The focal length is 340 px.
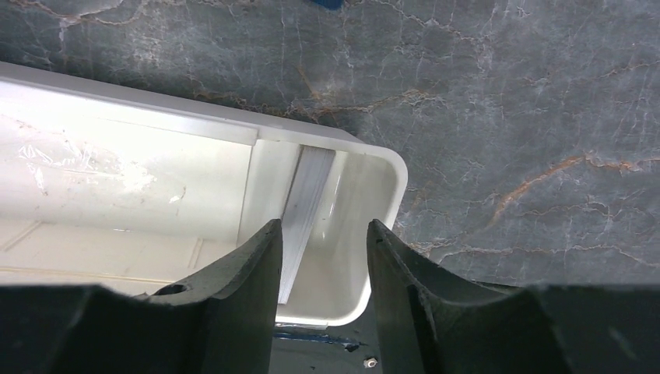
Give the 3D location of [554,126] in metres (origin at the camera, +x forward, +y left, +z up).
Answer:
(0.226, -0.153, 0.042)

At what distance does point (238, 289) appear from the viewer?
73 millimetres

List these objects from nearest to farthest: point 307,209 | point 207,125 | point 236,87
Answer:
point 207,125 → point 307,209 → point 236,87

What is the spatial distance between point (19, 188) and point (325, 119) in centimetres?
16.9

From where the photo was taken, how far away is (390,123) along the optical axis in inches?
8.08

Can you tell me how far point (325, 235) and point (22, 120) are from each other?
17.3cm

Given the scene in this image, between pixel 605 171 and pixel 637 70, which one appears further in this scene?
pixel 605 171

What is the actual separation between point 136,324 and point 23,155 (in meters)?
0.193

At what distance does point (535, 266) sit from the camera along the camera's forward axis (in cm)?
27.2

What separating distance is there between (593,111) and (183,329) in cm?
27.9

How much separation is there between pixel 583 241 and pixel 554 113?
0.120 m

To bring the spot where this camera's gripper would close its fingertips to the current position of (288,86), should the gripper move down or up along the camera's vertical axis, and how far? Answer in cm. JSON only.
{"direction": "up", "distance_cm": 7.3}

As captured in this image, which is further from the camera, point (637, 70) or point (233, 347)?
point (637, 70)

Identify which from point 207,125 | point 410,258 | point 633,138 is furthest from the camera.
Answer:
point 633,138

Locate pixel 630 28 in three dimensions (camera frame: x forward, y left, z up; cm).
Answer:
(20.9, -18.8, 10.0)

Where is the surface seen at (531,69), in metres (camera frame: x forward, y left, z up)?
(0.208, -0.127, 0.074)

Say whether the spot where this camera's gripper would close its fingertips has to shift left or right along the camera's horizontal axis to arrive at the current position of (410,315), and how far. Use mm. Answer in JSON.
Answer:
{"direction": "right", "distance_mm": 18}

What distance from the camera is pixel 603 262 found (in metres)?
0.286

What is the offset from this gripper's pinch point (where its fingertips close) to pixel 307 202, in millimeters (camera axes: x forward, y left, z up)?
(7, 8, 10)

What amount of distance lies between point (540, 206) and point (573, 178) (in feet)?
0.098

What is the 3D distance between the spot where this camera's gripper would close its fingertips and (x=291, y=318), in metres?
0.056

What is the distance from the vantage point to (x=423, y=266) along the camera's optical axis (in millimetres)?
93

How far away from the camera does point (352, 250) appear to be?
200 millimetres

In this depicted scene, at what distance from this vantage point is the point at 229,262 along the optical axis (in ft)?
0.313

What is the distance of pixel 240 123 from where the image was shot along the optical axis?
12.7 centimetres

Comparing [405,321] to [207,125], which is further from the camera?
[207,125]

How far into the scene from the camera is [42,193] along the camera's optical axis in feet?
0.592
